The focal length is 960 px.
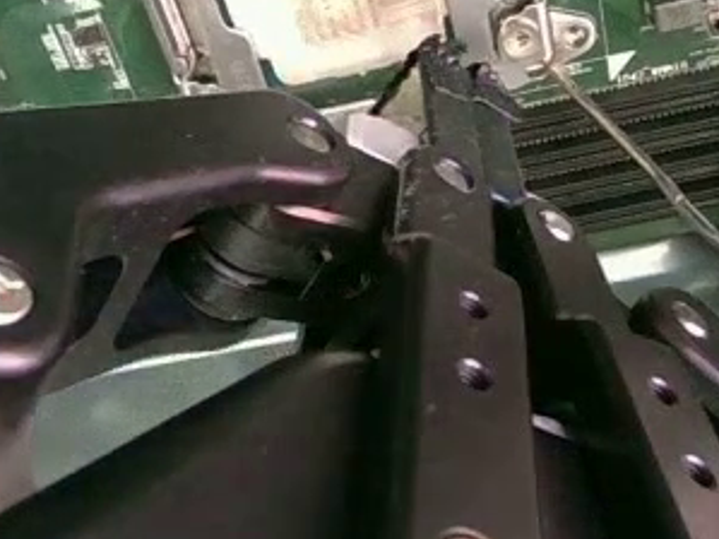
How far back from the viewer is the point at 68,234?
3.10 inches

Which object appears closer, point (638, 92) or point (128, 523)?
point (128, 523)

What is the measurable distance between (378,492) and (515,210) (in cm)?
6.4

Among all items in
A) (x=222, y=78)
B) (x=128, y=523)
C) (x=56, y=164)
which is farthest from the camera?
(x=222, y=78)

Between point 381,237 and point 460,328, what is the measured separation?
2.9 cm

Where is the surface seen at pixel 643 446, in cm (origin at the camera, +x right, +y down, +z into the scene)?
(2.5, 1.5, 8.5)

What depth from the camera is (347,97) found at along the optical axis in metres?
0.21

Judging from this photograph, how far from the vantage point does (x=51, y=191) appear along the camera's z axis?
8.2 cm

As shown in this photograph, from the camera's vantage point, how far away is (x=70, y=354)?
0.09 meters

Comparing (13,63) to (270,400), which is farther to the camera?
(13,63)

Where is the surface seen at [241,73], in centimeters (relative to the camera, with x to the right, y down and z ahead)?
(-2.6, -4.3, 20.6)

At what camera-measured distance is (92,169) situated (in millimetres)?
87

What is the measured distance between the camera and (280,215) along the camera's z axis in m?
0.11

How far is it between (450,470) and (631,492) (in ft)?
0.07

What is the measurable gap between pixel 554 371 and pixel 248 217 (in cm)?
3.7

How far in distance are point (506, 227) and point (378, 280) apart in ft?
0.10

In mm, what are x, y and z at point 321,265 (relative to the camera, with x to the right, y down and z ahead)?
(-4, -1, 112)

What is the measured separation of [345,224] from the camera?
0.11 m

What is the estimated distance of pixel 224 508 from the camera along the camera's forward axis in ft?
0.23

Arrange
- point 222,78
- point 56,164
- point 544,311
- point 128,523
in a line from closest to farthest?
point 128,523, point 56,164, point 544,311, point 222,78

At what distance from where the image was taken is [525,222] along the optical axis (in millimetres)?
123
